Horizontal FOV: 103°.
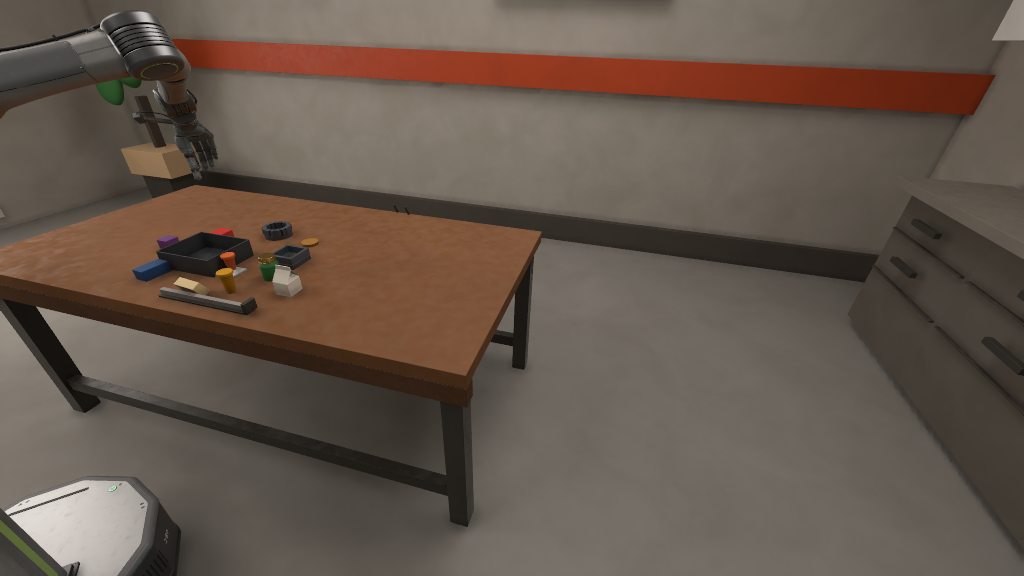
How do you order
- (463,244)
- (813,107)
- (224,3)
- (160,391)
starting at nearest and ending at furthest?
(463,244)
(160,391)
(813,107)
(224,3)

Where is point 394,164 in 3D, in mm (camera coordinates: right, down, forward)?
(-1088, -1144, 3837)

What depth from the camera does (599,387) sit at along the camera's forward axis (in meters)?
2.160

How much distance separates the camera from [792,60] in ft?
8.890

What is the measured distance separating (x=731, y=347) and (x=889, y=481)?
90.9cm

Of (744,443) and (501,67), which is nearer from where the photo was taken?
(744,443)

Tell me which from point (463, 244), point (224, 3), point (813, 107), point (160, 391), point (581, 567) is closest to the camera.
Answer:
point (581, 567)

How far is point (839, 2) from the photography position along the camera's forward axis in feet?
8.251

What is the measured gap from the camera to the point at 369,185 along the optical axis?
4.019 meters

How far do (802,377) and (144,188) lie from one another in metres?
6.283

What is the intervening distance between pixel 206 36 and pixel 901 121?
549.3 centimetres

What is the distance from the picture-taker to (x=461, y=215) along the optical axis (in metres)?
3.850

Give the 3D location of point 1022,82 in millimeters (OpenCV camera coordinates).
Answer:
(2793, -1124, 2267)

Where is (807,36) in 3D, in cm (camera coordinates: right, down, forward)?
(187.6, -159.7, 263.1)

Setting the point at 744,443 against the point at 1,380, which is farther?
the point at 1,380

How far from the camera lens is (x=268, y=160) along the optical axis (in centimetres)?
418.4

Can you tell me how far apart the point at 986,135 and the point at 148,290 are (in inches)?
167.33

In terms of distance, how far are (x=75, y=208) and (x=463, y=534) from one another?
504.6 centimetres

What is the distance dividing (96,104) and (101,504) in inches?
182.42

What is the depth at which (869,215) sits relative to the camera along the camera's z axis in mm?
3033

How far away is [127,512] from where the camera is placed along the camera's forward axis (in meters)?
1.280

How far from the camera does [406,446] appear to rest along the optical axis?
181.7cm

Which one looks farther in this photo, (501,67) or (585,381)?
(501,67)
